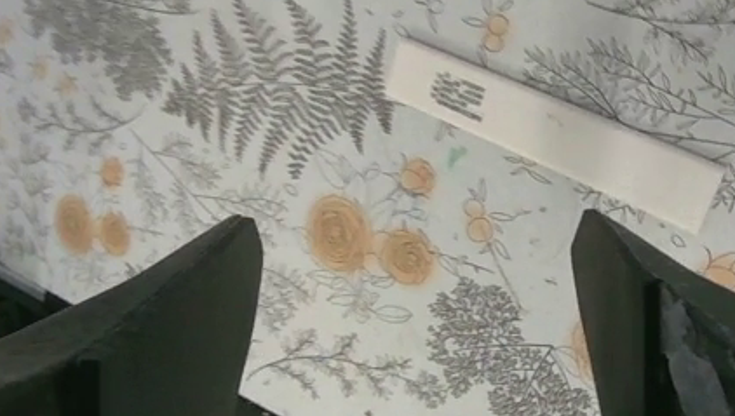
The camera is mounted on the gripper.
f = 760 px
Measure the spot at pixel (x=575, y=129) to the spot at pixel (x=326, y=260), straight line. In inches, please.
5.9 in

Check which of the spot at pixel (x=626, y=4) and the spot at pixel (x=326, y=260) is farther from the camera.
the spot at pixel (x=326, y=260)

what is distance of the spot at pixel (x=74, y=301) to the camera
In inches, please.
20.7 in

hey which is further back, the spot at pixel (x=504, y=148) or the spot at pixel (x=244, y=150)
the spot at pixel (x=244, y=150)

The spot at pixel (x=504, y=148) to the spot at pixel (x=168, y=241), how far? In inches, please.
8.9 in

